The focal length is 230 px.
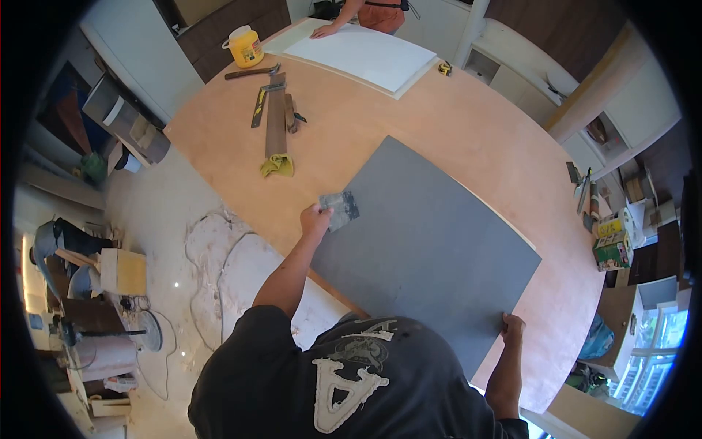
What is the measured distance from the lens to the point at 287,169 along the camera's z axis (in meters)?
0.709

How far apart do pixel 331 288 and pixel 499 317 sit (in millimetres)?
553

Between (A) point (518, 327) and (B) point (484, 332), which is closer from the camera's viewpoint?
(A) point (518, 327)

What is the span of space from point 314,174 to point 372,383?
63.1 centimetres

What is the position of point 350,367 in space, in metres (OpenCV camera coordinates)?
(-0.006, 0.157, 0.213)

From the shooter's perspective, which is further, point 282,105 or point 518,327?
point 282,105

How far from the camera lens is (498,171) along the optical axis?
70.0 cm

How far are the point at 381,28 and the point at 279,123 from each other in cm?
101.2

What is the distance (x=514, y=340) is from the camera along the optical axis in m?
0.465

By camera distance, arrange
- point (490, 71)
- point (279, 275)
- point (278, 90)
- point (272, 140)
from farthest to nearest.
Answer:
point (490, 71) > point (278, 90) > point (272, 140) > point (279, 275)

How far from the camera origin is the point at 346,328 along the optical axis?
0.424 metres

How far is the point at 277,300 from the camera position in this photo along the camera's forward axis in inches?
16.22

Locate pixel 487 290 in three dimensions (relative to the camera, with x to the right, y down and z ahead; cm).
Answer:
(41.3, 20.2, 60.0)

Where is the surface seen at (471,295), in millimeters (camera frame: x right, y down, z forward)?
(351, 212, 598)

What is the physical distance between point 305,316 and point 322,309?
4.97 inches

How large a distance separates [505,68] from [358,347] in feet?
8.609

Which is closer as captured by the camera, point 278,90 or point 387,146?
point 387,146

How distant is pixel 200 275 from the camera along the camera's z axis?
1374 mm

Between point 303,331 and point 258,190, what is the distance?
96.8cm

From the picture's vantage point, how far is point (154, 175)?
5.129 ft

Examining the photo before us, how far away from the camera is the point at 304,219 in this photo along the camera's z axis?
1.963 ft

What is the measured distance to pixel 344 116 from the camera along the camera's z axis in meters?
0.773

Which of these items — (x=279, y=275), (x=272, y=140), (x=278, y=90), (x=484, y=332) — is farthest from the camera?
(x=278, y=90)
